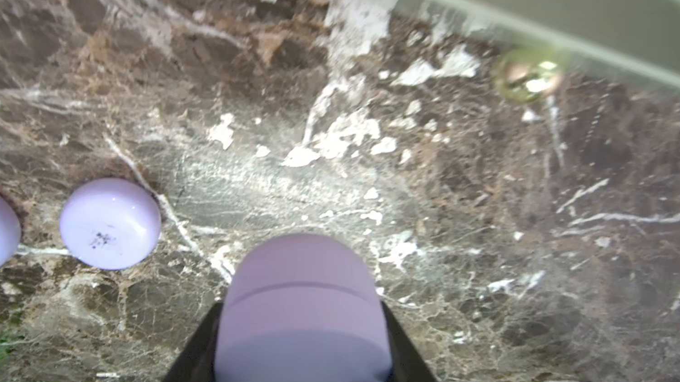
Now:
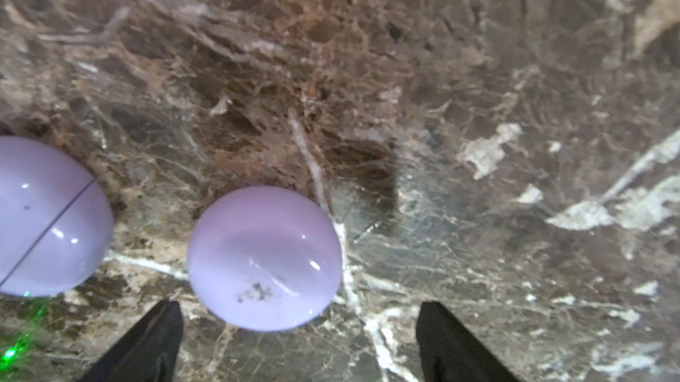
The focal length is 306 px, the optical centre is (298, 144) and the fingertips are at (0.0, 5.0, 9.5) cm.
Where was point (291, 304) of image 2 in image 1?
[124, 242]
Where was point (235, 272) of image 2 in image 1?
[85, 230]
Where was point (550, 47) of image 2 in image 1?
[222, 71]
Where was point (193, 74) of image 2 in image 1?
[43, 126]
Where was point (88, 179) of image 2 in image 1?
out of view
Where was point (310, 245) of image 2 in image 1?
[128, 203]
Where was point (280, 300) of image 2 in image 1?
[117, 241]
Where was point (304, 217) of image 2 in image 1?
[126, 190]
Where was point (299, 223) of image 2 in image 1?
[121, 193]
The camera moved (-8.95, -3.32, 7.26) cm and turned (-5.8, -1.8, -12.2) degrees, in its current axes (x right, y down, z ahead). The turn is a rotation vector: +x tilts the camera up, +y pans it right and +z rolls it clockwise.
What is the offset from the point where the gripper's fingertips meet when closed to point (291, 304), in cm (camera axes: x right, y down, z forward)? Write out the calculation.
Same point in image 1: (124, 242)
Lens distortion: small
Corrected for the turn = (124, 242) rotated by (5.8, 1.8, 12.2) degrees = (127, 172)
Parallax in x = 127 - 291 = -164 px
Pixels from centre = 127 - 298 = -171 px
Depth = (focal length · move right - pixels from centre · move ahead) / parallax = (306 · (-8.95) - (-171) · 7.26) / (-164) = (-2738.7 - (-1241.46)) / (-164) = -1497.24 / (-164) = 9.1 cm
Right of the camera ≈ -0.2 cm
Down from the camera ≈ 4.5 cm
Offset = (right, down, depth) - fingertips = (-0.2, 4.5, 9.1) - (0.0, 5.0, 9.5) = (-0.2, -0.5, -0.4) cm
Is that point where the fingertips would close? yes
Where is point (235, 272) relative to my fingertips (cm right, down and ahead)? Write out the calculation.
Same point in image 1: (85, 230)
Lens distortion: small
Corrected for the turn = (85, 230) rotated by (5.8, 1.8, 12.2) degrees = (92, 152)
Parallax in x = 92 - 235 = -143 px
Pixels from centre = 92 - 298 = -206 px
Depth = (focal length · move right - pixels from centre · move ahead) / parallax = (306 · (-8.95) - (-206) · 7.26) / (-143) = (-2738.7 - (-1495.56)) / (-143) = -1243.14 / (-143) = 8.7 cm
Right of the camera ≈ -1.8 cm
Down from the camera ≈ 3.4 cm
Offset = (right, down, depth) - fingertips = (-1.8, 3.4, 8.7) - (0.0, 5.0, 9.5) = (-1.8, -1.6, -0.8) cm
Is that point where the fingertips would close? no
